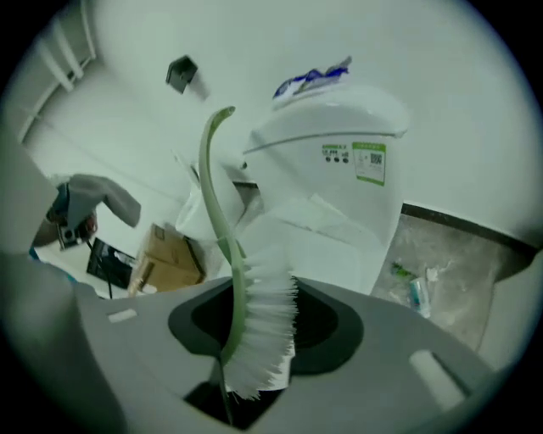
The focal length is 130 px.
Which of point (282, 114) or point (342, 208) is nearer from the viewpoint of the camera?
point (282, 114)

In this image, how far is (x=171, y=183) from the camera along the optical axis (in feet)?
4.353

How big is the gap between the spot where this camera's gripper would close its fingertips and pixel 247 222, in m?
1.059

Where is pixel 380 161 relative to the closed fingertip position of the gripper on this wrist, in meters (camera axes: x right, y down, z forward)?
(0.176, -0.132, 0.044)

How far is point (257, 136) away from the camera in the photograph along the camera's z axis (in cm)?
27.4

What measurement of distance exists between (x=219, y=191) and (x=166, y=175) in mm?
923

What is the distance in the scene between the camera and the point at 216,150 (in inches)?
40.47

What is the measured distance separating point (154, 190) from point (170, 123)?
2.544ft

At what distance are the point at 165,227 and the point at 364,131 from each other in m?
1.944

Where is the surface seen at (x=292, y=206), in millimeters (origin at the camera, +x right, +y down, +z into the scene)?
(71, -21, 390)

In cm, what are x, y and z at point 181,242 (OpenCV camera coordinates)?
(-107.3, 36.2, 137.3)

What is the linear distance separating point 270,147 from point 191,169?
817mm

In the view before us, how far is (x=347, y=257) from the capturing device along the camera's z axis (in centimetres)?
26.3

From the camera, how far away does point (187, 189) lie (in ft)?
4.869

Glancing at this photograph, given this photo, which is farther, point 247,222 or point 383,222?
point 247,222

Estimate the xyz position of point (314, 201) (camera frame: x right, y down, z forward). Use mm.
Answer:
(119, -32, 327)

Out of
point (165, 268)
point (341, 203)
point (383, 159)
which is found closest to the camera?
point (383, 159)

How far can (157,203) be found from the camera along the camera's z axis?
1.264m

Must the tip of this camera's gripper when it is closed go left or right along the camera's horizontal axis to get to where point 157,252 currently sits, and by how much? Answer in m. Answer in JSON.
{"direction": "left", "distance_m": 0.880}

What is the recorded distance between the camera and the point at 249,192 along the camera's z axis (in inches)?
53.83

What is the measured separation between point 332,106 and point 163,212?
72.66 inches

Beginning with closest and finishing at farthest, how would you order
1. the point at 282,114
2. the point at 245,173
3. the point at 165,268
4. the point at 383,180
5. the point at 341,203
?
the point at 383,180, the point at 282,114, the point at 341,203, the point at 165,268, the point at 245,173

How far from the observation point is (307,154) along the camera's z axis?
23.8cm

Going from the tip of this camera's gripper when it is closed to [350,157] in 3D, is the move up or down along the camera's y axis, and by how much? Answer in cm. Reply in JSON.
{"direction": "up", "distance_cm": 14.7}

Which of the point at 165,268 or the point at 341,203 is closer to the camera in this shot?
the point at 341,203

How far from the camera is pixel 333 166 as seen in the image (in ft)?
0.727

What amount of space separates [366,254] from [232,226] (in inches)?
42.00
